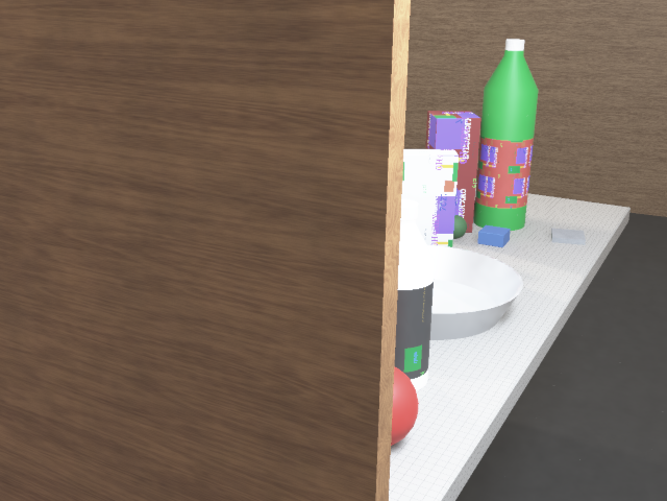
the tile near x=568, y=236 camera range (centimetres) = 127
distance camera to the bottle near x=507, y=142 (centimetres) = 127
3D distance between the block near x=494, y=236 and the tile near x=568, y=236 (centimetres) = 13
the block near x=494, y=236 distance to camera (centimetres) = 123
the spot at x=413, y=475/the spot at x=400, y=318 farther from lens = spot at x=400, y=318
range to the spot at x=565, y=299 (centimetres) = 104
